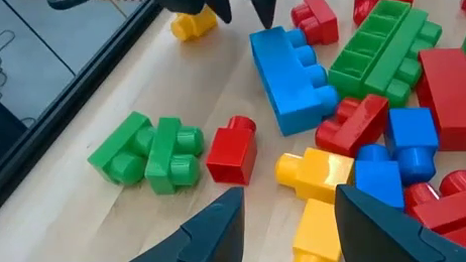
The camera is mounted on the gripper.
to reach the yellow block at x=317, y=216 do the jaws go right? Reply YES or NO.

YES

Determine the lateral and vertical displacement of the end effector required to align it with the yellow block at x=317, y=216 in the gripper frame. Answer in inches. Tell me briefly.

You'd move 1.2 inches to the right and 2.5 inches down.

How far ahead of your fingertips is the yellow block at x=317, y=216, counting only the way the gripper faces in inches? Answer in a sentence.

Counting only the direction the gripper points, the yellow block at x=317, y=216 is ahead of the jaw tips by 3.9 inches.

